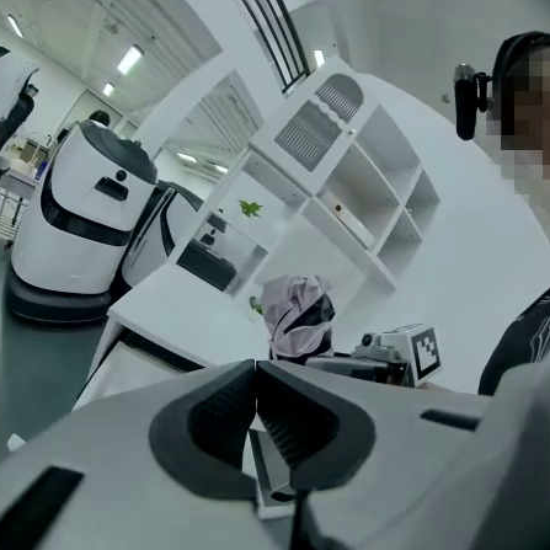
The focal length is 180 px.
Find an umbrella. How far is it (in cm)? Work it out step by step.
Location: (298, 314)
Edge pixels: (291, 275), (306, 359)
Size in the image = √((306 - 291)² + (359 - 275)²) = 85 px
Actual size ≈ 9.8 cm
Depth = focal length × actual size / size in the image = 180 × 9.8 / 85 = 20.8 cm
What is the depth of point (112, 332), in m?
0.313
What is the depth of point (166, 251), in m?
1.201
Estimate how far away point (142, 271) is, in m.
1.210
